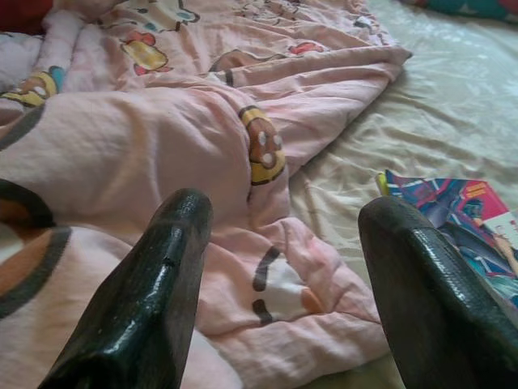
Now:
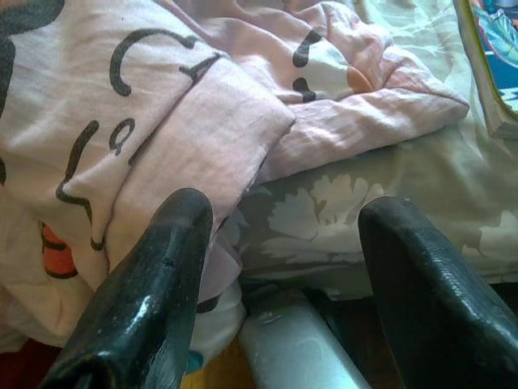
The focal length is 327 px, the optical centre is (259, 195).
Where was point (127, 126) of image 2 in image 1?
out of view
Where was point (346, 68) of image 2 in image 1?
[300, 291]
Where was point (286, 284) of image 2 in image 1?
out of view
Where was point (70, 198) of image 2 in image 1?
out of view
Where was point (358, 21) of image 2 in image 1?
[313, 237]
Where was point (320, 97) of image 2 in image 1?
[276, 319]
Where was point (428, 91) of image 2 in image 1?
[372, 320]
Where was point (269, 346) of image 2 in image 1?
out of view
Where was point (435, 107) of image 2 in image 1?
[379, 336]
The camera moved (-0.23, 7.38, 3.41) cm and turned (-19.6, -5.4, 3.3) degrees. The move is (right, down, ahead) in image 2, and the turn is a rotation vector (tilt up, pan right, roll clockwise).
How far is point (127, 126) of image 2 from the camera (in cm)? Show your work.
In image 1: out of view, so can't triangulate
Depth by eye ≈ 12.7 cm
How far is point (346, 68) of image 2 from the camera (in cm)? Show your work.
In image 1: (300, 291)
Lens distortion: small
Corrected for the turn = (300, 291) rotated by (19.6, 5.4, -3.3) degrees = (332, 174)
Shift in y = 174 - 68 = 106 px
Pixels from centre = 174 - 195 = -21 px
Depth = (focal length * move down - pixels from centre * move ahead) / shift = (327 * 7.38 - (-21) * 3.41) / 106 = (2413.26 - (-71.61)) / 106 = 2484.87 / 106 = 23.4 cm
